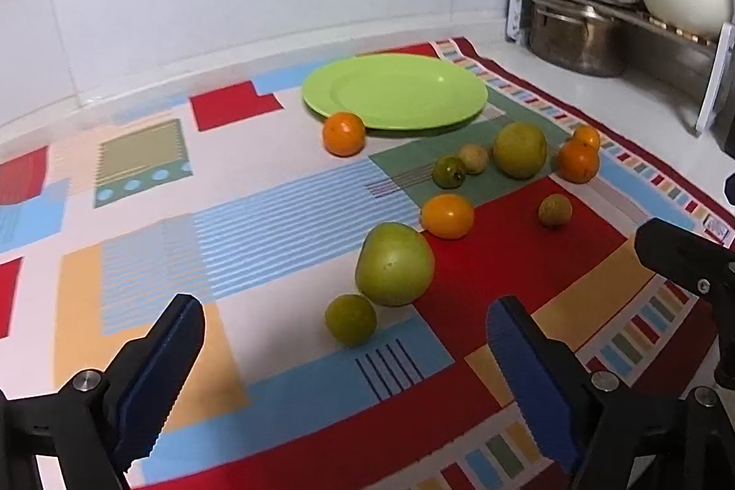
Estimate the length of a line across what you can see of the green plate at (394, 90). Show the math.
Real span ≈ 22.0 cm
Edges: (301, 91), (486, 91)
Span in pixels = 486 - 301 = 185 px
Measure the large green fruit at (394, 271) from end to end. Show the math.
Real span ≈ 4.7 cm
Edges: (383, 305), (409, 227)
Span in pixels = √((409 - 383)² + (305 - 227)²) = 82 px
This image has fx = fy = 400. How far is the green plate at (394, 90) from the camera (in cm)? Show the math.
Distance from the camera = focal length × real span / span in pixels = 400 × 22.0 / 185 = 47.6 cm
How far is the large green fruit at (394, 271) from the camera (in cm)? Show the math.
Distance from the camera = focal length × real span / span in pixels = 400 × 4.7 / 82 = 22.9 cm
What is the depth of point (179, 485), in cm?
14.9
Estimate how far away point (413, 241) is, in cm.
22.6
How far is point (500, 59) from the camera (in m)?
0.596
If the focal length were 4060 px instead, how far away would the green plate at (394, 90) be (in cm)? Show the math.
Distance from the camera = focal length × real span / span in pixels = 4060 × 22.0 / 185 = 482.8 cm
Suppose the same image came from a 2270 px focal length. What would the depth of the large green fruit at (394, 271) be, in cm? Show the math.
Distance from the camera = focal length × real span / span in pixels = 2270 × 4.7 / 82 = 130.1 cm
